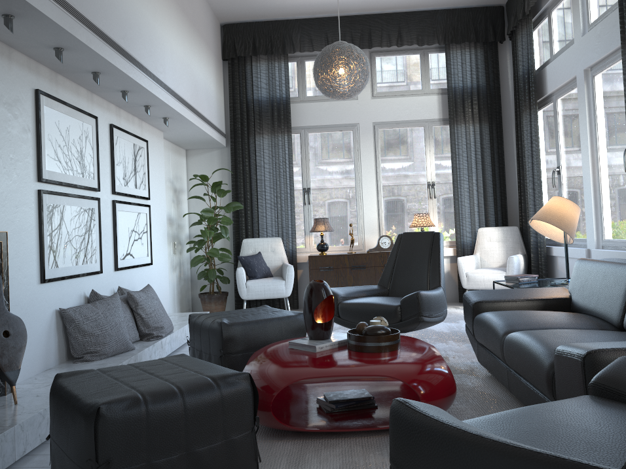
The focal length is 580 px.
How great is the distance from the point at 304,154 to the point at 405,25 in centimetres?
184

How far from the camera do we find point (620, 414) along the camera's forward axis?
143cm

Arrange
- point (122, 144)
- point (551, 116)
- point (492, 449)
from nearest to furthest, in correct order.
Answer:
1. point (492, 449)
2. point (122, 144)
3. point (551, 116)

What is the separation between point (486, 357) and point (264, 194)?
387cm

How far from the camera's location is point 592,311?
3.05m

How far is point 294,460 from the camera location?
2.18 meters

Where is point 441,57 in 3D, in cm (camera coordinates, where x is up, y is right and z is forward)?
(203, 147, 659)

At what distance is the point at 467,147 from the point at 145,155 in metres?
3.48

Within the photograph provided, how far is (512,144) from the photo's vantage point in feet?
21.4

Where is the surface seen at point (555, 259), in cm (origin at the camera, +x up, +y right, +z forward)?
(-24, 235, 563)

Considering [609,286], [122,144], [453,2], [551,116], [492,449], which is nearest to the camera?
[492,449]

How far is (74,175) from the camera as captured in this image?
3.63 meters

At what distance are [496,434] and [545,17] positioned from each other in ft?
17.5

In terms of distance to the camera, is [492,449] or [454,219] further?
[454,219]

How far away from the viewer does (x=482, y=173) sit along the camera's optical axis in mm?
6428

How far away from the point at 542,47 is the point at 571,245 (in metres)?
2.05

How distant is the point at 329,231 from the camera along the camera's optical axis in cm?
667

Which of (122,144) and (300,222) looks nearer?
(122,144)

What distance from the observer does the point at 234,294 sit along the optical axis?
6605mm

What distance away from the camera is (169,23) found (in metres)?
4.56

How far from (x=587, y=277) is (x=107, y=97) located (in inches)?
132

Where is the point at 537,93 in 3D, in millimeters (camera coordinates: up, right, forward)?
(1433, 2282, 5859)
